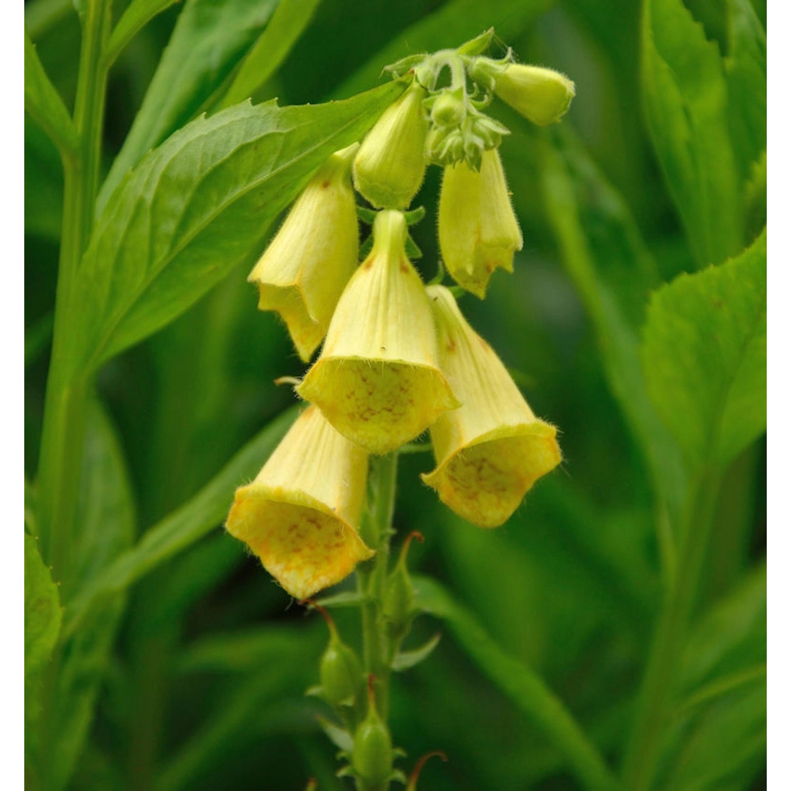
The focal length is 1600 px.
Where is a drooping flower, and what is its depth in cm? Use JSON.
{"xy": [484, 428], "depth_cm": 26.7}
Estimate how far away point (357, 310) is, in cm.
25.9
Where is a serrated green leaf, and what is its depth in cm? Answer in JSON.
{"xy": [200, 213], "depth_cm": 25.9}
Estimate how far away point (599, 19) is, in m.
0.411
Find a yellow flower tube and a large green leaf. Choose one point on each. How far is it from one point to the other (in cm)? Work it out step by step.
Yellow flower tube: pixel (379, 350), depth ≈ 25.5 cm
Large green leaf: pixel (610, 292), depth ≈ 35.7 cm
Difference across the image ≈ 5.3 cm
Depth difference = 35.7 - 25.5 = 10.2 cm
Total distance = √(difference across the image² + depth difference²) = √(5.3² + 10.2²) = 11.5 cm
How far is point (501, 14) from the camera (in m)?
0.303
